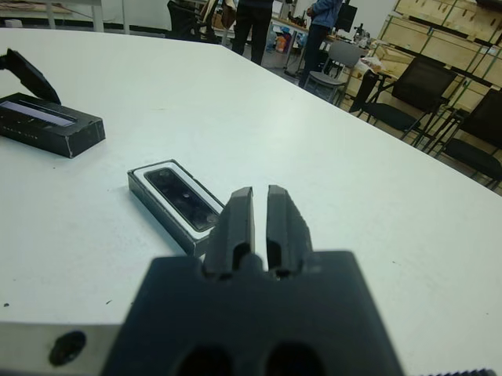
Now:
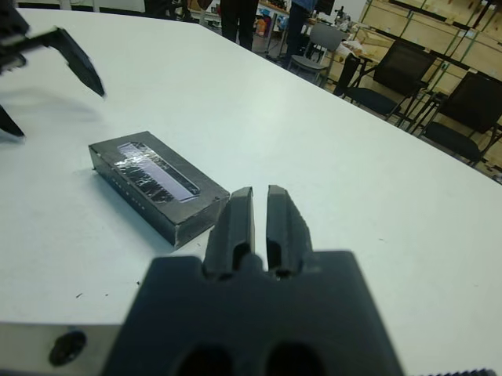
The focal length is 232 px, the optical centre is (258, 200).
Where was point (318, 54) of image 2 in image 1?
[336, 69]
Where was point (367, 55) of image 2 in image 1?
[386, 71]
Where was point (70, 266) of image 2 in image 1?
[102, 274]
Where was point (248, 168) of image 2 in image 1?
[262, 186]
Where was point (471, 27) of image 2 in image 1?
[493, 43]
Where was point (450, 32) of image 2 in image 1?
[472, 49]
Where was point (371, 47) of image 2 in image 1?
[390, 63]
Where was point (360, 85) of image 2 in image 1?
[378, 101]
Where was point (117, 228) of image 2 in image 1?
[143, 241]
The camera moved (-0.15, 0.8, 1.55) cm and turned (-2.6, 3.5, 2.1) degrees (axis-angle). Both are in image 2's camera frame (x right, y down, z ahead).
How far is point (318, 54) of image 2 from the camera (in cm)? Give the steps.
Same point in image 1: (336, 69)
Lens distortion: small
Corrected for the turn = (336, 69) rotated by (2.6, -3.5, -2.1) degrees = (317, 55)
Parallax in x = 317 - 318 = -1 px, too small to triangulate
Estimated depth: about 302.8 cm
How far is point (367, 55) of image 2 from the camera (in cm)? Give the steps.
Same point in image 1: (386, 71)
Lens distortion: small
Corrected for the turn = (386, 71) rotated by (2.6, -3.5, -2.1) degrees = (366, 57)
Parallax in y = 57 - 55 = 2 px, too small to triangulate
Estimated depth: about 251.0 cm
